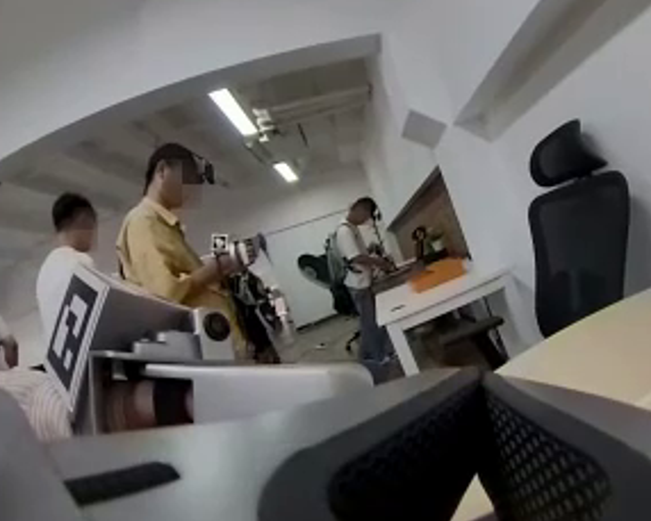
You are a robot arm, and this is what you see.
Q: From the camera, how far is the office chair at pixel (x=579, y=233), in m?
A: 0.847 m.
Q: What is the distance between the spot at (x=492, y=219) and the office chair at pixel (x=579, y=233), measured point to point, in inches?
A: 27.0 in.
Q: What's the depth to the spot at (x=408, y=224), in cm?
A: 446.2 cm.
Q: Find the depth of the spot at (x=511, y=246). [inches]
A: 58.8 in.
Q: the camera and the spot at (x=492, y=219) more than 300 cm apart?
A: No.
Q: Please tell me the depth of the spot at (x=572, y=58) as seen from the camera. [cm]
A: 70.7 cm.
